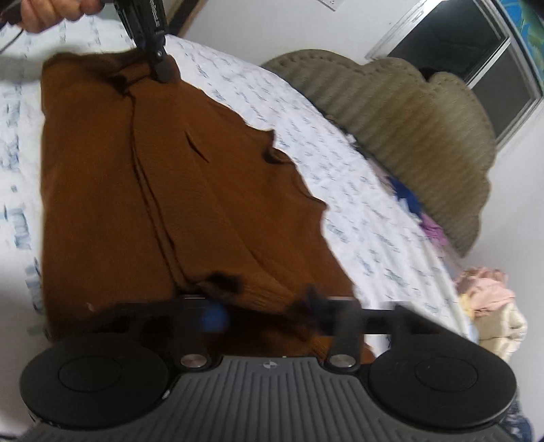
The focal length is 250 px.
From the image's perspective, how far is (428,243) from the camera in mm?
574

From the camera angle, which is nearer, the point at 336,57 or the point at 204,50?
the point at 204,50

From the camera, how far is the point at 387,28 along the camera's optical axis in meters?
0.879

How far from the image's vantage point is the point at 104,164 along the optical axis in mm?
142

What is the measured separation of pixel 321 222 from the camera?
12.06 inches

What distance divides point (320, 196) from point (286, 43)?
1.048 meters

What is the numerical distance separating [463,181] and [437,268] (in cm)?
127.0

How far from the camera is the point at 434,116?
3.553 ft

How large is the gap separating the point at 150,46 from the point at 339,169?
17.28 inches

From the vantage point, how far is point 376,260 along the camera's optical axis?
1.182ft

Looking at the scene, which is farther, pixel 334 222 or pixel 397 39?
pixel 397 39

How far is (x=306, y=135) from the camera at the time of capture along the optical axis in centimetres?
53.7

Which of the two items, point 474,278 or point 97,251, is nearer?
point 97,251

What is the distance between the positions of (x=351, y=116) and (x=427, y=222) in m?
0.650

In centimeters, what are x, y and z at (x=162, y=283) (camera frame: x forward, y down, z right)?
(12.9, 3.1, -5.9)

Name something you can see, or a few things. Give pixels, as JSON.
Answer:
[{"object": "window", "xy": [476, 51]}]

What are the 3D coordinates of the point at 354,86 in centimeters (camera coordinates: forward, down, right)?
(106.4, -69.9, 41.9)

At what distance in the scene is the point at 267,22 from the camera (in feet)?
3.024
